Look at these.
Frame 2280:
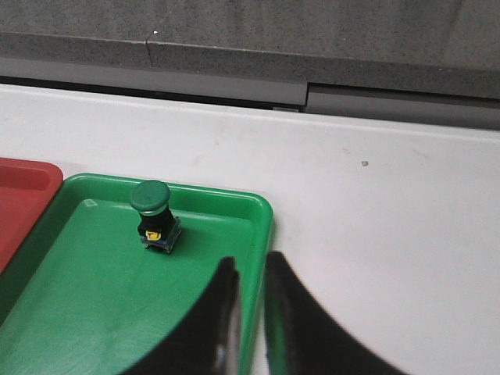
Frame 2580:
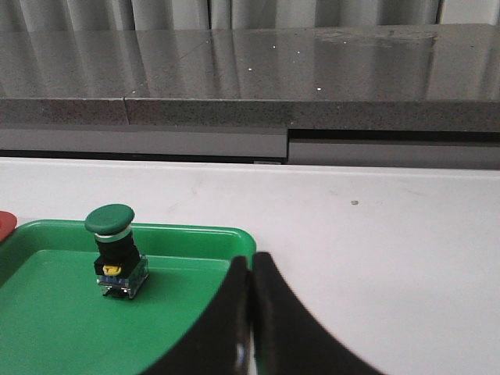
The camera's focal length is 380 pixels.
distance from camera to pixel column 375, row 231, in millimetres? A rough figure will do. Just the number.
410
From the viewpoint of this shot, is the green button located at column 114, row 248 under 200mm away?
no
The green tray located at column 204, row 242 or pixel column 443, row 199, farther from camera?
pixel column 443, row 199
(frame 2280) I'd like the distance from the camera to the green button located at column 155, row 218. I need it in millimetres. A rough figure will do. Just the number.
372
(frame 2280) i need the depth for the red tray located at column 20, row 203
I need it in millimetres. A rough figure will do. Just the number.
462
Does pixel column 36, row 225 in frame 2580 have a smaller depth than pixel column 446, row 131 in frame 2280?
yes
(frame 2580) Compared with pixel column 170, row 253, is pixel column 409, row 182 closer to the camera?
no
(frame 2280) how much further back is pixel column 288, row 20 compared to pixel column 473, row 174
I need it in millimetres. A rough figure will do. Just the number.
83
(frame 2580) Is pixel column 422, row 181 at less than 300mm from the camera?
no
